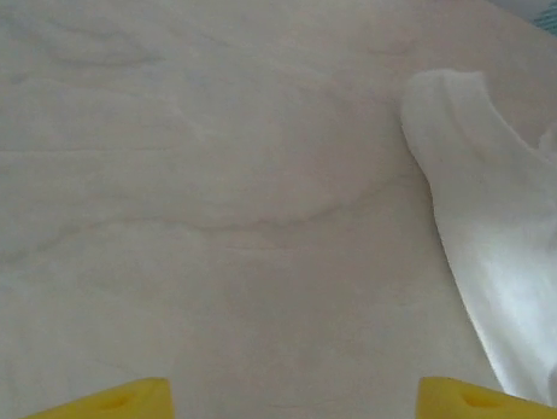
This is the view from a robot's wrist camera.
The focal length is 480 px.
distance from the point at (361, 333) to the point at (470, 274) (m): 0.095
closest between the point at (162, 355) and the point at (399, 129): point at (162, 355)
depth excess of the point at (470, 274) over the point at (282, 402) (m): 0.072
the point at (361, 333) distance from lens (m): 0.285
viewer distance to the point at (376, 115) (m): 0.372
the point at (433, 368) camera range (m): 0.293
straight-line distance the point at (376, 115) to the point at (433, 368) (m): 0.192
